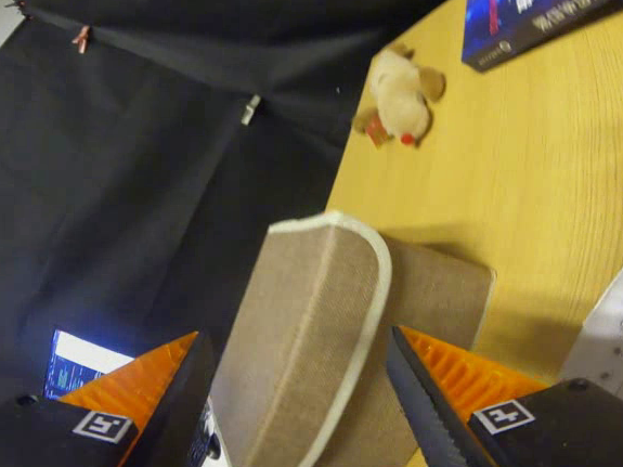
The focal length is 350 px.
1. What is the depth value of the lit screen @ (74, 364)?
Approx. 80.0 centimetres
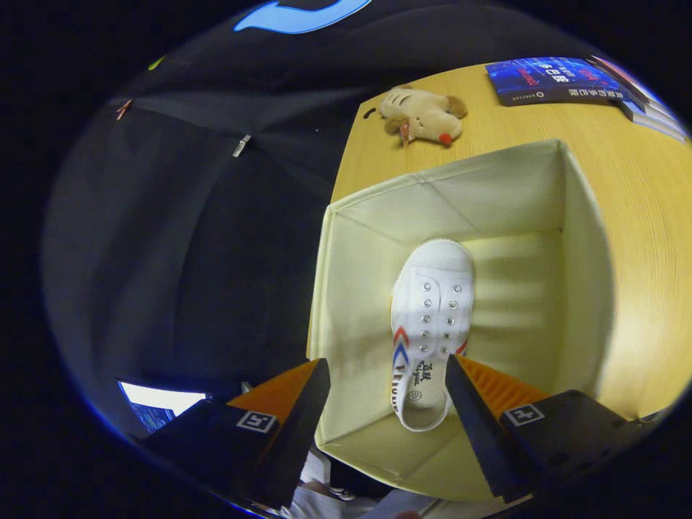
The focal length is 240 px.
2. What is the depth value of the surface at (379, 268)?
Approx. 22.9 centimetres
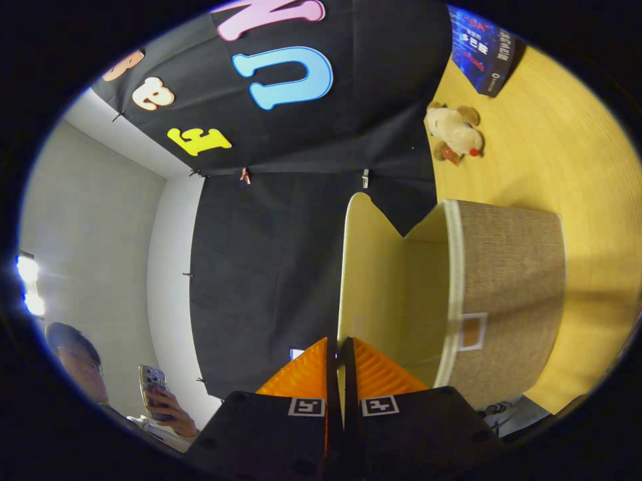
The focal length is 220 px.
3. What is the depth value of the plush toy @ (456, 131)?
Approx. 34.0 centimetres
